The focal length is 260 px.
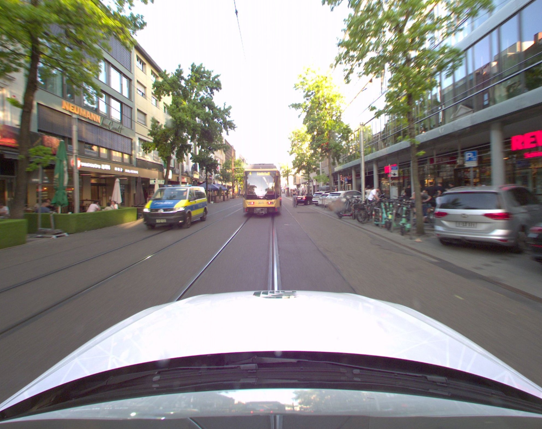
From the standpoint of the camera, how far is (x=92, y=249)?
7923 mm

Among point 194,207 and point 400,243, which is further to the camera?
point 194,207

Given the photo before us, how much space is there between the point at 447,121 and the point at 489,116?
2.98 meters

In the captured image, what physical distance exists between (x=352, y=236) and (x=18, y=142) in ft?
49.9

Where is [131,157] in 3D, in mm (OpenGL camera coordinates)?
(-13833, 5575, -25625)

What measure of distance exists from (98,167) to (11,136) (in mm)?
5581

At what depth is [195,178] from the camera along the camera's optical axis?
39072mm

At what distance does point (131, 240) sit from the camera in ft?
30.2

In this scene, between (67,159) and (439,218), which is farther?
(67,159)

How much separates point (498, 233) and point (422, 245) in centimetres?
186

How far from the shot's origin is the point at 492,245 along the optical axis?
701 cm

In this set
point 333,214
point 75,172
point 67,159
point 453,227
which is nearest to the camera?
point 453,227

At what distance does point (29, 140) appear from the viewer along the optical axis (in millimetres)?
9925

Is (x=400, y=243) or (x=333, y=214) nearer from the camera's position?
(x=400, y=243)

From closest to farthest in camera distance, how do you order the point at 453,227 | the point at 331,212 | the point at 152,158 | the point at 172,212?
the point at 453,227, the point at 172,212, the point at 331,212, the point at 152,158

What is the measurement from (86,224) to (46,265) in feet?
22.2

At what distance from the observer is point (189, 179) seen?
3641cm

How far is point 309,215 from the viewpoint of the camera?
17.5m

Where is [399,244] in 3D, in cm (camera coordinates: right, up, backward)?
(387, -88, -808)

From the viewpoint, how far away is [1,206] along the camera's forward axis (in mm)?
14189

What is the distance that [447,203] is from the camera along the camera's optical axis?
7.45 m

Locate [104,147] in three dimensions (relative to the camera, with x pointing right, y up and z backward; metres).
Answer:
(-13.79, 5.47, -21.45)

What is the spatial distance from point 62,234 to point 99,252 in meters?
4.87
